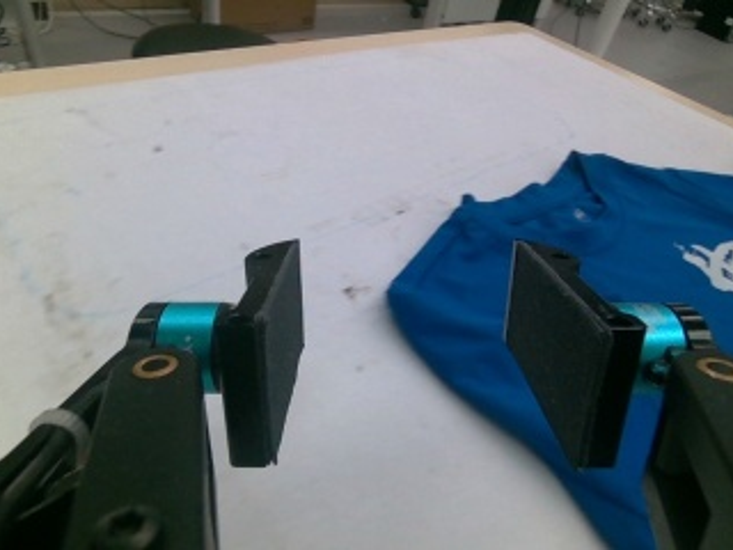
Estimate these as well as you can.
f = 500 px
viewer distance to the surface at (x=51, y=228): 9.3 in
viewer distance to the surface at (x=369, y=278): 9.8 in
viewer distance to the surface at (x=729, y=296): 11.4 in
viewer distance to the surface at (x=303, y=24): 93.0 in
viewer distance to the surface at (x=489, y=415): 8.0 in
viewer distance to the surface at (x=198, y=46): 38.9 in
